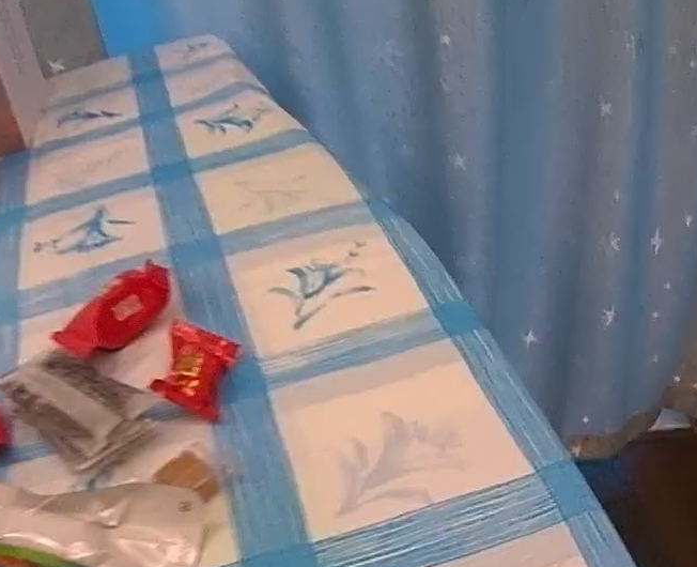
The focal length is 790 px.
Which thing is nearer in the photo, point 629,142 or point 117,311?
point 117,311

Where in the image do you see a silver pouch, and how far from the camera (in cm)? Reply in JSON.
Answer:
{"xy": [83, 536], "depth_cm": 27.2}

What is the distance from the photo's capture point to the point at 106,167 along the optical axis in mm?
562

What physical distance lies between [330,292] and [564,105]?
576mm

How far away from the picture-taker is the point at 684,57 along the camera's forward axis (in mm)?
852

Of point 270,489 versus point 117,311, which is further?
point 117,311

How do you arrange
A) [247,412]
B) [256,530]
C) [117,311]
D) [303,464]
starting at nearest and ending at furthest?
[256,530]
[303,464]
[247,412]
[117,311]

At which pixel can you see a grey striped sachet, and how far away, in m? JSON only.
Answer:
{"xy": [80, 414], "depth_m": 0.328}

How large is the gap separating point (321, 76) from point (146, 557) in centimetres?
64.8

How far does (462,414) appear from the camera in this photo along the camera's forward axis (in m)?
0.333

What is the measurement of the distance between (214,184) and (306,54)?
13.87 inches

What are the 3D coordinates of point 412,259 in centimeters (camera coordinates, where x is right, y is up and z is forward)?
(3.4, 1.3, 42.8)

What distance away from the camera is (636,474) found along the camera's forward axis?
1234mm

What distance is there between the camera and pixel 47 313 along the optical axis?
42.3 cm

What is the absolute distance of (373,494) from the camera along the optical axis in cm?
30.3

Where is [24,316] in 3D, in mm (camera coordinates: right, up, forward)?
(-180, -15, 424)

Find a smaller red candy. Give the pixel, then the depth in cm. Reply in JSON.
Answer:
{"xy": [191, 368], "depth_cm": 35.3}

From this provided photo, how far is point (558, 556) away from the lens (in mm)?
270

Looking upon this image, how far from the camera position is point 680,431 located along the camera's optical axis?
1290mm

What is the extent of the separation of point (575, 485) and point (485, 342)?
0.090 metres

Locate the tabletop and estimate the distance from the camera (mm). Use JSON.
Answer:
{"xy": [384, 477], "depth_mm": 310}
